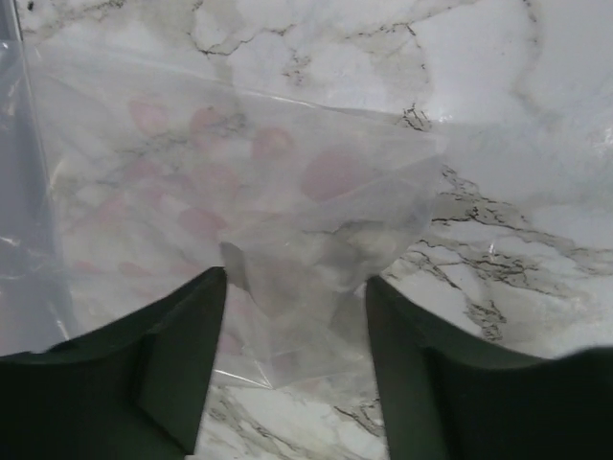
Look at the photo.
how far away is the spot at (309, 313) from the camera in this shot
Roughly is fine.
219 millimetres.
From the spot at (195, 326), how far is the spot at (433, 209)? Roughly is fine.
118 millimetres.
How much distance separates the camera from the spot at (595, 266)? Roughly is fine.
156 millimetres.
distance from camera to the spot at (195, 326)? Roughly is fine.
109 millimetres.
Please tell me whether the spot at (195, 171) or the spot at (510, 145) is farther from the camera.
The spot at (195, 171).
